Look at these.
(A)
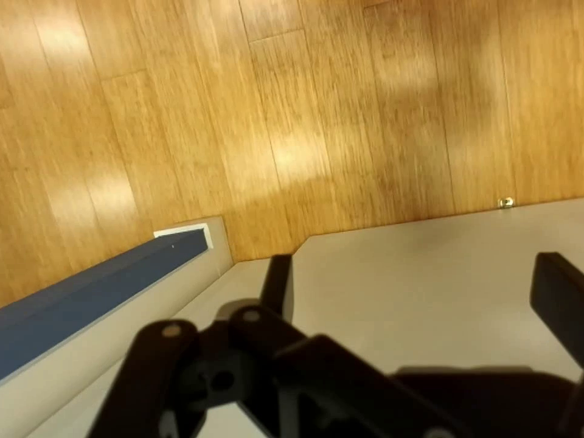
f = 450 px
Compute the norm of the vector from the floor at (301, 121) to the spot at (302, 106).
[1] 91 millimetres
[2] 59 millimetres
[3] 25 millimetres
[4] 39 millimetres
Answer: [4] 39 millimetres
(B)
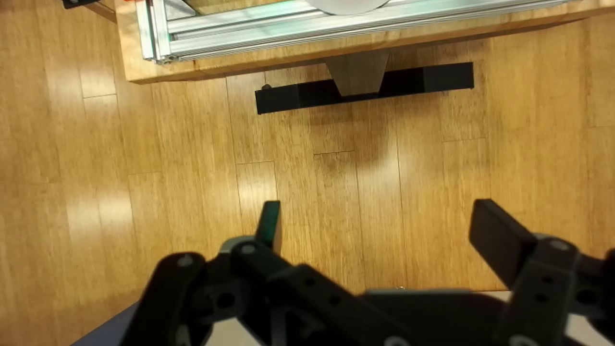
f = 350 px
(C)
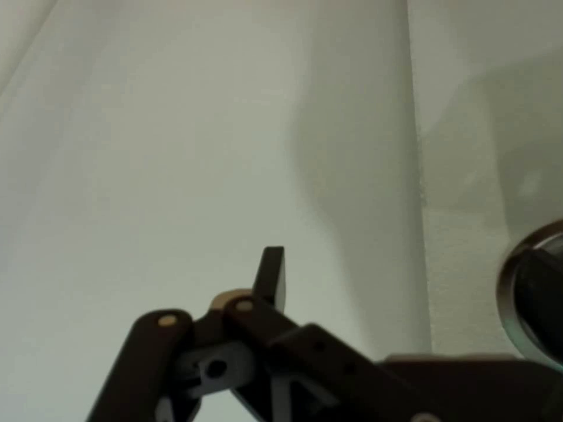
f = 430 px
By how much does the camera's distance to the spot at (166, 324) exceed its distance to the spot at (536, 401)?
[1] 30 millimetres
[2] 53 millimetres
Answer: [1] 30 millimetres
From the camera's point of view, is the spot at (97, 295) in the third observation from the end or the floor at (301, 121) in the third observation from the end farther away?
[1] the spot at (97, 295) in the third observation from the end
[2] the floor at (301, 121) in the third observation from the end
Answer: [2] the floor at (301, 121) in the third observation from the end
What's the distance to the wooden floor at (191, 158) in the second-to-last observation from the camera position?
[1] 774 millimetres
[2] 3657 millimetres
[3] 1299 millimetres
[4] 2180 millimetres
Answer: [3] 1299 millimetres
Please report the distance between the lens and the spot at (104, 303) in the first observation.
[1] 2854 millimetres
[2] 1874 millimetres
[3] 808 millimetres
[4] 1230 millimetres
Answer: [3] 808 millimetres
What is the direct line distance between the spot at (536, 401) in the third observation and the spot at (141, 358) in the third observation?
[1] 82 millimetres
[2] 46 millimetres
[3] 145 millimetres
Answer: [1] 82 millimetres
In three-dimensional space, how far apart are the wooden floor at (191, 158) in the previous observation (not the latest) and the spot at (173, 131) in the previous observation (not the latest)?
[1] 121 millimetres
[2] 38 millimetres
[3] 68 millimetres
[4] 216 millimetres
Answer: [1] 121 millimetres
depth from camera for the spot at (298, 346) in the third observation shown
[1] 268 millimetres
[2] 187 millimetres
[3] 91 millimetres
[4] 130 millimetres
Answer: [3] 91 millimetres
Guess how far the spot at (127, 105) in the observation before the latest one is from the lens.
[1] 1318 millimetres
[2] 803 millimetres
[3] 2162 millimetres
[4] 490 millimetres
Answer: [1] 1318 millimetres
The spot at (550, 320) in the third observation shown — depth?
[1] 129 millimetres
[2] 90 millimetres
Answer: [1] 129 millimetres
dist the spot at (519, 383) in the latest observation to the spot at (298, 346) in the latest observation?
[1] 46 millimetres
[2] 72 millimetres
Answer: [1] 46 millimetres
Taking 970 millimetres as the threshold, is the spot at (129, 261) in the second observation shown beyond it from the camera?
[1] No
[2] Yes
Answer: [2] Yes
